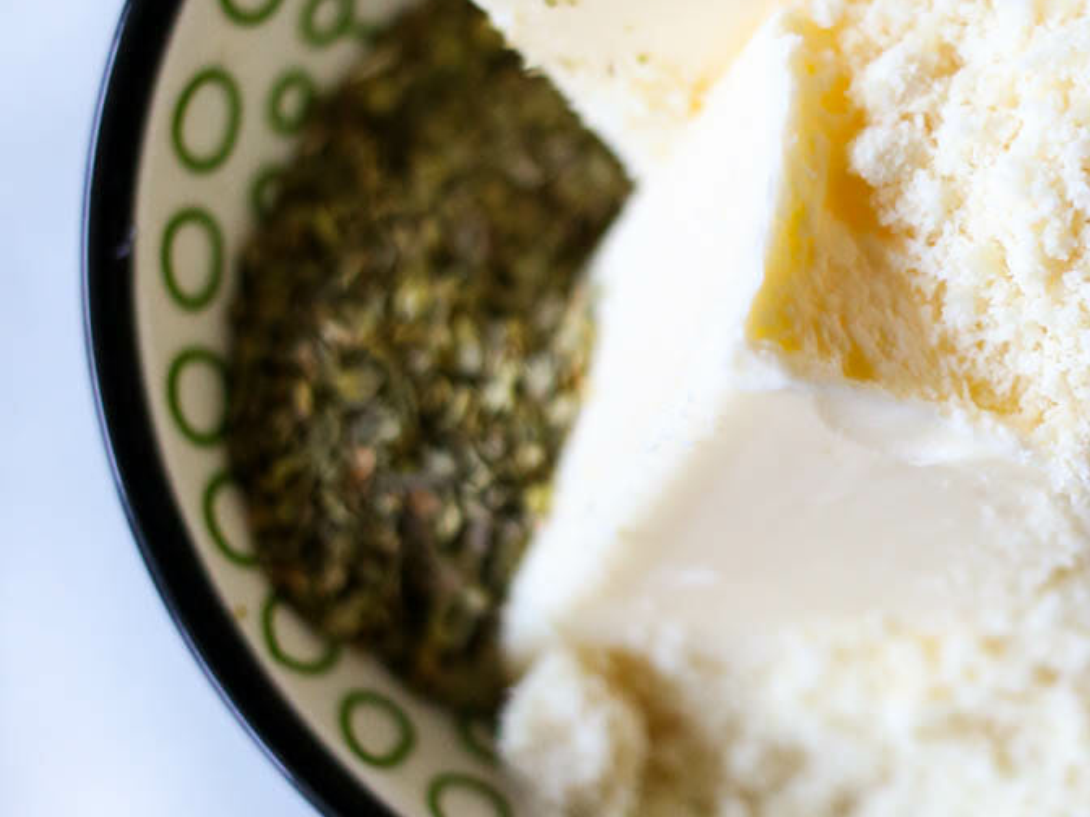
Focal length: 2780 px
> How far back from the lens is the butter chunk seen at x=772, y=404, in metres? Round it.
0.20 metres
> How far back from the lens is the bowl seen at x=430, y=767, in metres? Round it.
0.23 metres
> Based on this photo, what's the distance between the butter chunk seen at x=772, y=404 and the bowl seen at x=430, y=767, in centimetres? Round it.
5 centimetres
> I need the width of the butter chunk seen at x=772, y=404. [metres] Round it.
0.03 metres
